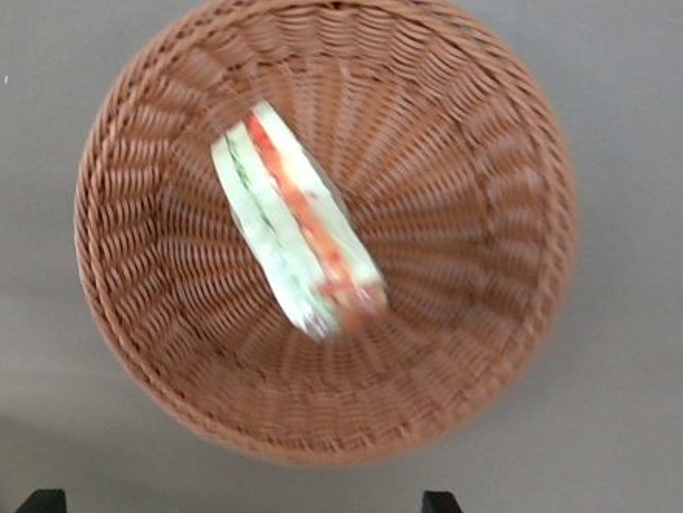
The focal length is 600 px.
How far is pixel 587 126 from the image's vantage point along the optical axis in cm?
39.4

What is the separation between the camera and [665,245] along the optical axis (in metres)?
0.411

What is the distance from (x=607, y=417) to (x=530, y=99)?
242 millimetres

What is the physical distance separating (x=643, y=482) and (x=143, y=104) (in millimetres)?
439

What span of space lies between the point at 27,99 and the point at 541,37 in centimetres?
32.8

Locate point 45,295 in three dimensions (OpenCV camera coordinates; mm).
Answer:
(-216, 28, 421)

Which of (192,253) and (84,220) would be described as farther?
(192,253)

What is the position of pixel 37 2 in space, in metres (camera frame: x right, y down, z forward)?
(-0.191, -0.160, 0.376)

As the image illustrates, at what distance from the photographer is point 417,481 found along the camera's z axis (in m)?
0.455

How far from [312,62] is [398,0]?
2.67 inches

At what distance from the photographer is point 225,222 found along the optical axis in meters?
0.385

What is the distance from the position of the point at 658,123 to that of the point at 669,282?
0.105m

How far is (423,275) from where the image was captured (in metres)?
0.403

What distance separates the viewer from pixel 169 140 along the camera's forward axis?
379 mm

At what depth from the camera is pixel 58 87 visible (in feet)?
1.274

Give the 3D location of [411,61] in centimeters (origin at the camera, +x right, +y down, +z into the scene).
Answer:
(3.9, -11.2, 36.1)

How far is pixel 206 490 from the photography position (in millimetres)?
459

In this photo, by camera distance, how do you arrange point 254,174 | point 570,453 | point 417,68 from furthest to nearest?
1. point 570,453
2. point 417,68
3. point 254,174

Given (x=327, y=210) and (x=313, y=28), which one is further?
(x=313, y=28)

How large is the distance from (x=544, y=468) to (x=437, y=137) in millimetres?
260

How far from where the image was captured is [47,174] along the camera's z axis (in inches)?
15.80

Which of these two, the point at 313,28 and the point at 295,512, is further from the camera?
the point at 295,512

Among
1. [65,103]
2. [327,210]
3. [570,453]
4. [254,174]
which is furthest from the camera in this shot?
[570,453]
